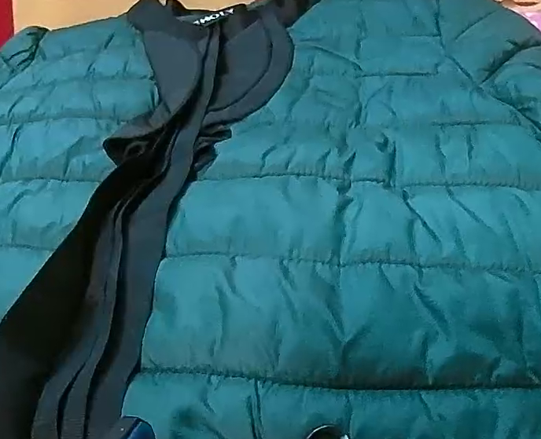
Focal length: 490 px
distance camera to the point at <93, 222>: 19.6 centimeters.
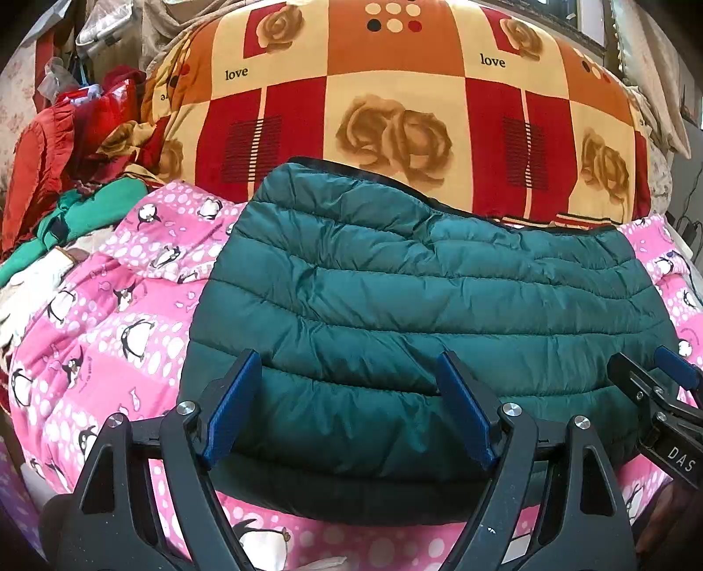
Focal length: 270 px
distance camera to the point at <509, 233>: 21.5 centimeters.
